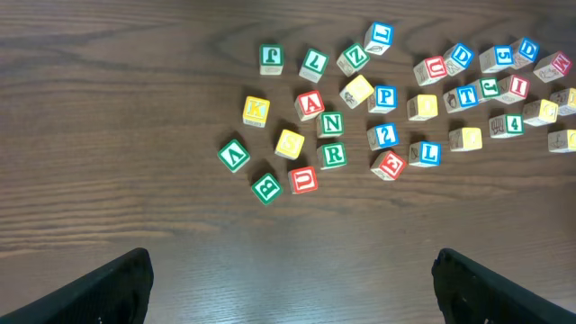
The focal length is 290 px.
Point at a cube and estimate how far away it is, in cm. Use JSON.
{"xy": [291, 142], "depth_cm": 37.8}
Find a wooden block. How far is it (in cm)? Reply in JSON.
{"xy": [256, 106], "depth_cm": 37.7}
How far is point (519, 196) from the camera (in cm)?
45.0
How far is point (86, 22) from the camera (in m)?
0.388
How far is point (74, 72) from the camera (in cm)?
37.9
